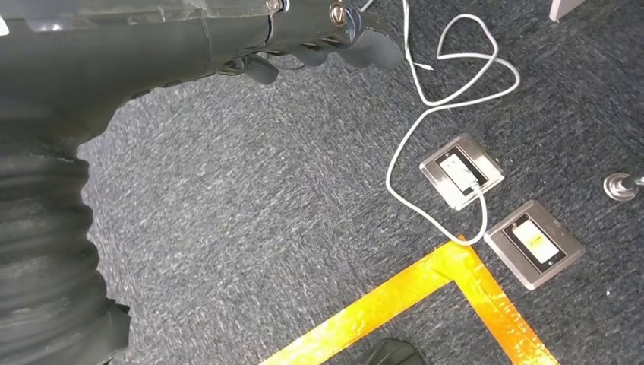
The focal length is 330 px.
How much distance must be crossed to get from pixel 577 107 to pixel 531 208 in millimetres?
226

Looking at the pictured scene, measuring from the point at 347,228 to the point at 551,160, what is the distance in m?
0.428

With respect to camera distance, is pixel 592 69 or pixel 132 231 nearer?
pixel 592 69

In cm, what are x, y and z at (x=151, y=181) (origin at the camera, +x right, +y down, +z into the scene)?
(-47.8, 0.5, 91.2)

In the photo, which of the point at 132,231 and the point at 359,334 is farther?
the point at 132,231

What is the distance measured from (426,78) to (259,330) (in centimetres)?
68.5

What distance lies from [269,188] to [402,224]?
1.069 feet

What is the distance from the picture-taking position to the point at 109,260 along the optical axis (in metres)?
0.896

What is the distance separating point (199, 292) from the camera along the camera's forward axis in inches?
31.34

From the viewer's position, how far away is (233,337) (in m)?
0.745

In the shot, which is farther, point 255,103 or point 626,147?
point 255,103

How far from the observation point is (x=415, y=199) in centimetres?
69.3

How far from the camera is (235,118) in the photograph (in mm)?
880

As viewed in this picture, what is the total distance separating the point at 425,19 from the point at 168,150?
76.0 centimetres

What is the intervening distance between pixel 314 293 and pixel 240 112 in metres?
0.501

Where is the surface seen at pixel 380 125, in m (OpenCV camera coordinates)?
(0.133, -0.124, 0.756)

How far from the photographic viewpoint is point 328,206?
0.745 m

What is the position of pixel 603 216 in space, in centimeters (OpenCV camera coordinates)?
(51.0, 6.7, 58.9)

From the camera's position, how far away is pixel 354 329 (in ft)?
2.200

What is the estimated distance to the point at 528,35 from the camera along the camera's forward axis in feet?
2.320

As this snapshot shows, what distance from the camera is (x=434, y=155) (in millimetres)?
702
